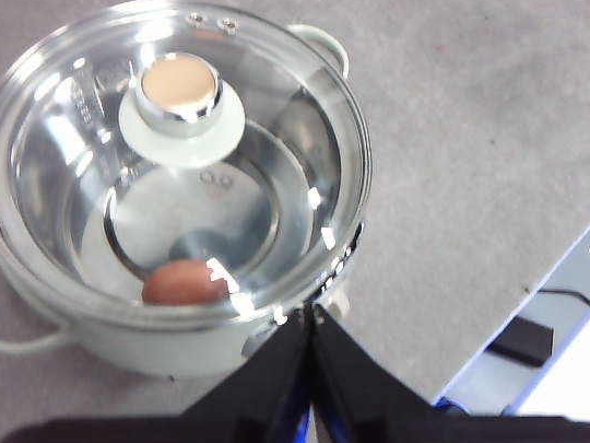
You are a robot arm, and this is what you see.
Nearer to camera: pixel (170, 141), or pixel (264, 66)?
pixel (170, 141)
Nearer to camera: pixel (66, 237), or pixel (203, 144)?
pixel (203, 144)
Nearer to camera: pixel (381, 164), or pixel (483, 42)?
pixel (381, 164)
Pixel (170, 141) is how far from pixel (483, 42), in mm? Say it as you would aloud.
four hundred sixty-three millimetres
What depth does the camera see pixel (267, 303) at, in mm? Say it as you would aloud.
two hundred eighty-five millimetres
